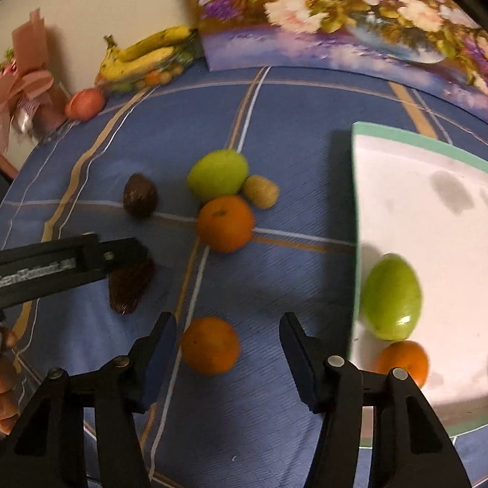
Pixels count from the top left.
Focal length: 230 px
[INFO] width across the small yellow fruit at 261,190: 2.7 cm
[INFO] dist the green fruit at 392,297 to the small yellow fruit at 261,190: 11.2 cm
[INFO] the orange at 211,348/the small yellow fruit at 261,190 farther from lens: The small yellow fruit
